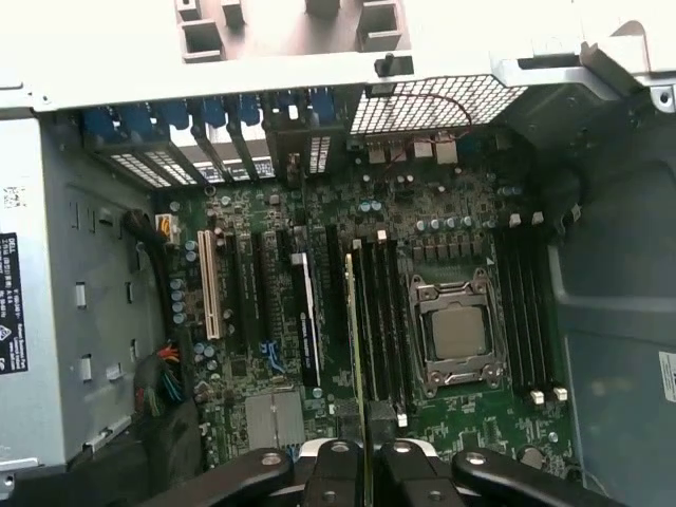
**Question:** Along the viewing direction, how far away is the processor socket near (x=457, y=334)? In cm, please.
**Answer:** about 34.8 cm

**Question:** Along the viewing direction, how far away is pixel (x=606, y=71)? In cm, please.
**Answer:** about 22.7 cm

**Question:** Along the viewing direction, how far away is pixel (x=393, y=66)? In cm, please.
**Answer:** about 20.8 cm

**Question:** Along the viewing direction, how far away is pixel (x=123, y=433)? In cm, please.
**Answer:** about 23.4 cm

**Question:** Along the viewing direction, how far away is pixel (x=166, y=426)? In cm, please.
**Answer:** about 25.5 cm

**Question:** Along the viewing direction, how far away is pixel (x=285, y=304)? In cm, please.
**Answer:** about 34.3 cm

